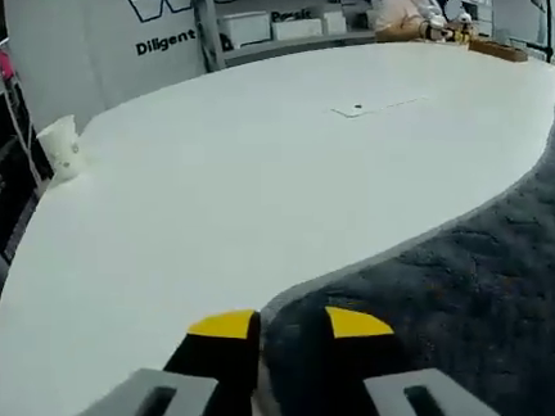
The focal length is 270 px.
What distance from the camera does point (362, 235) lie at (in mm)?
170

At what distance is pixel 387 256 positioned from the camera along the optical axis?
152 millimetres

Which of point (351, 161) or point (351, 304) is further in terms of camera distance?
point (351, 161)

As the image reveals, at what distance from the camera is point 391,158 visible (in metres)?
0.236

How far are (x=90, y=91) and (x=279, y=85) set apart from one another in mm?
2175

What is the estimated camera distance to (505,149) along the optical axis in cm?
21.9

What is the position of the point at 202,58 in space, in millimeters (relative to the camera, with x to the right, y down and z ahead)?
(-697, -1343, 2125)

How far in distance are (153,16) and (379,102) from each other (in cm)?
235.0

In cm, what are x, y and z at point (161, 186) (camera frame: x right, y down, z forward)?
(-11.9, -2.0, 25.9)

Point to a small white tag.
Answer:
(351, 109)

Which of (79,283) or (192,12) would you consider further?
(192,12)

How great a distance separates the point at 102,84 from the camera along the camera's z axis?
5.888 feet

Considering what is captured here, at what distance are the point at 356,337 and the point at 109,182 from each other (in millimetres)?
320

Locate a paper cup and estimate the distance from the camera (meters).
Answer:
[62, 144], 0.295 meters

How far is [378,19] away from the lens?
3.870 ft

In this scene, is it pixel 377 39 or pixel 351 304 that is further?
pixel 377 39

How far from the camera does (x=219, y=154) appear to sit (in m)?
0.292

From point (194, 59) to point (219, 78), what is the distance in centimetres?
182.9

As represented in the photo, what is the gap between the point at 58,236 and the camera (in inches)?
8.65
